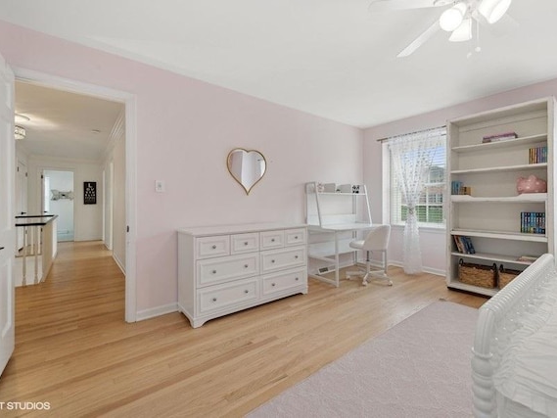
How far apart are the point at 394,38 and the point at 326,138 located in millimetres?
2146

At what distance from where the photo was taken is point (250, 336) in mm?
2228

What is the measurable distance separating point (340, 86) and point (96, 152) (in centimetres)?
638

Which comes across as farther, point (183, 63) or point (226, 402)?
point (183, 63)

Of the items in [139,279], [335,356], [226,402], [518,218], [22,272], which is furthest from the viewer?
[22,272]

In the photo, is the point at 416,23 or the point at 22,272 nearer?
the point at 416,23

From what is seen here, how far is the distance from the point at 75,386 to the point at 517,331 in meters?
2.30

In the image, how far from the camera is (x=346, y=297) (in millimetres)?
3138

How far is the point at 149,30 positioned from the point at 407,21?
6.54 feet

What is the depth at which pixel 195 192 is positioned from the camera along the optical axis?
2908mm

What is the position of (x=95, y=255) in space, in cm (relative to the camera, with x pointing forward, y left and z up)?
(559, 383, -96)

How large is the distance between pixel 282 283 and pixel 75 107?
3.61m

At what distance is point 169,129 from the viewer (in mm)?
2718

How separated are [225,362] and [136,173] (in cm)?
184

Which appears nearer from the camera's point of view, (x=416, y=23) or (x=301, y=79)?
(x=416, y=23)

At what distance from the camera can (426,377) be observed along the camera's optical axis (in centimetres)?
169

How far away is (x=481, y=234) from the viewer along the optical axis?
315cm

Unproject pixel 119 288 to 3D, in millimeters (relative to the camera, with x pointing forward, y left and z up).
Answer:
(3442, 2041, -1018)

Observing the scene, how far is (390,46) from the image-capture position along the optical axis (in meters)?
2.33

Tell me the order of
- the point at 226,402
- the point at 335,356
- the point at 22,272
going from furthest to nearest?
1. the point at 22,272
2. the point at 335,356
3. the point at 226,402

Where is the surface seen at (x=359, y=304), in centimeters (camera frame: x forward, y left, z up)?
(290, -88, -104)

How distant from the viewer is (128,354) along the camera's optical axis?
1.96 metres

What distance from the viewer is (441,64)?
2.63m
